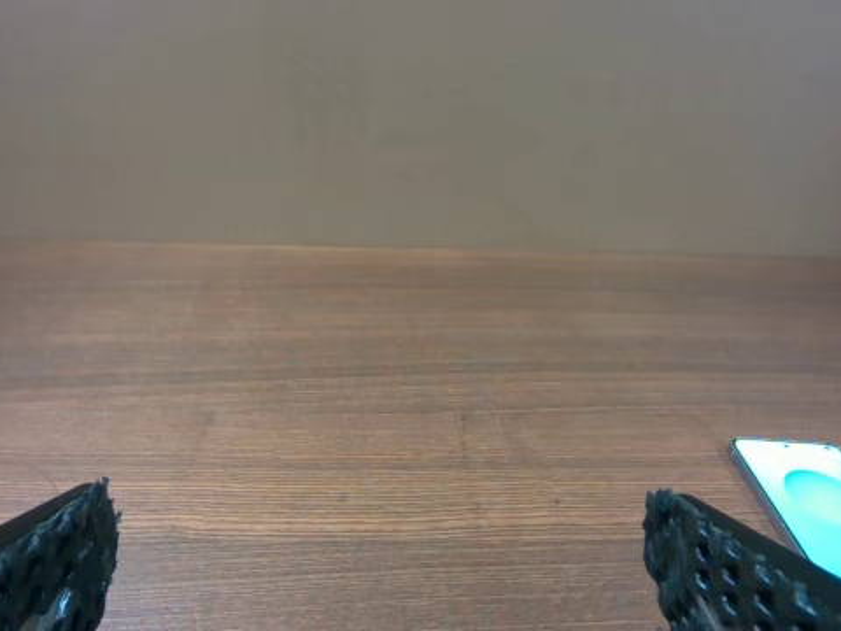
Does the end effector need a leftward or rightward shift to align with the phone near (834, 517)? Right
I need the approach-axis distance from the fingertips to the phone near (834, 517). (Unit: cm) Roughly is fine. 17 centimetres
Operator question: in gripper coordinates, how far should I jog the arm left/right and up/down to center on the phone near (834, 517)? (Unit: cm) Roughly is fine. Right by 25 centimetres; down by 17 centimetres
